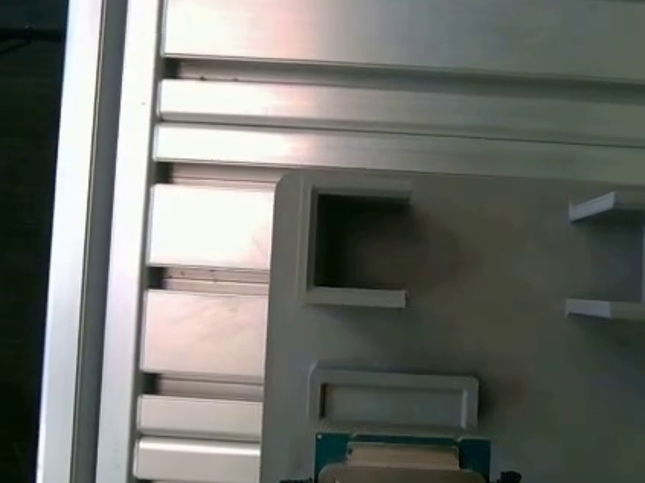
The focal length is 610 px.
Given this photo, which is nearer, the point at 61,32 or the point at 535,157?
the point at 535,157

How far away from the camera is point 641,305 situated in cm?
17.5

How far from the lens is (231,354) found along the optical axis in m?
0.23

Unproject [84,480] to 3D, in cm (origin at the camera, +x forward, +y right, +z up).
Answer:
(23.3, -9.0, -9.1)

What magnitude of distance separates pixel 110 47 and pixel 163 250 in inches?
3.21

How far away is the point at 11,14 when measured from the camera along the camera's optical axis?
1.17 metres

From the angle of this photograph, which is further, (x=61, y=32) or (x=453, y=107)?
(x=61, y=32)

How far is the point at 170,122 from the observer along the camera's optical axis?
0.780 ft

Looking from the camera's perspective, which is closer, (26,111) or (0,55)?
(0,55)

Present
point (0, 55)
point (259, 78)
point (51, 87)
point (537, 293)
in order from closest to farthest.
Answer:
point (537, 293) → point (259, 78) → point (0, 55) → point (51, 87)

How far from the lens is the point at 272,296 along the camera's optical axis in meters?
0.22

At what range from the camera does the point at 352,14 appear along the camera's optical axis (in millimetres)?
233

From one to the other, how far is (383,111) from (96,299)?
0.429 feet

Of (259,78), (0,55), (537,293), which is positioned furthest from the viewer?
(0,55)

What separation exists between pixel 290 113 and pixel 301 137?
0.01 metres

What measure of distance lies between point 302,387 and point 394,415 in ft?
0.12

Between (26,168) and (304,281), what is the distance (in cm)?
111.7

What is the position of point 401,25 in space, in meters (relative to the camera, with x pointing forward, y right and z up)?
(0.231, 0.030, 0.082)

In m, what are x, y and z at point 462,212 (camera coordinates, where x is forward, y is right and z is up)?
(0.219, 0.051, 0.011)

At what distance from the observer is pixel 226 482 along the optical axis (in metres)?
0.23

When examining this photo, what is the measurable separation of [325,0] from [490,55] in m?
0.07

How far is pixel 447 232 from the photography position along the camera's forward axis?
219mm

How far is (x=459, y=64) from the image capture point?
0.23 metres
